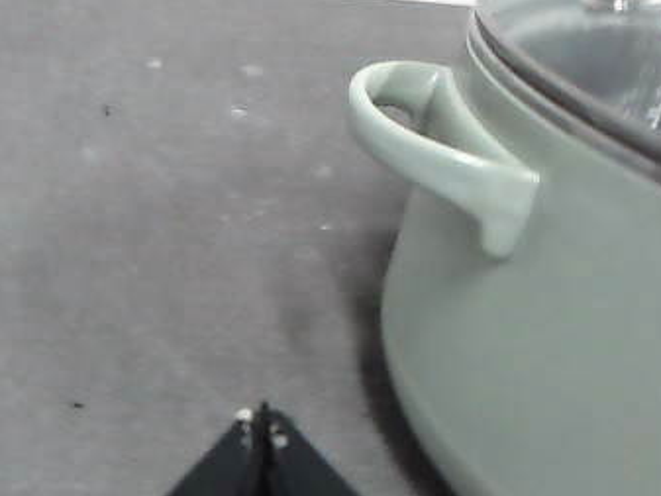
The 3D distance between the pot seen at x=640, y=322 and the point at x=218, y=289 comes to 7.8 inches.
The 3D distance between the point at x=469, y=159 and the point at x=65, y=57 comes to 15.7 inches.
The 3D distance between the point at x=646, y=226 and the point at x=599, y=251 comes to 0.6 inches.
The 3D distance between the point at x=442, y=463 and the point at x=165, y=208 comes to 7.7 inches.
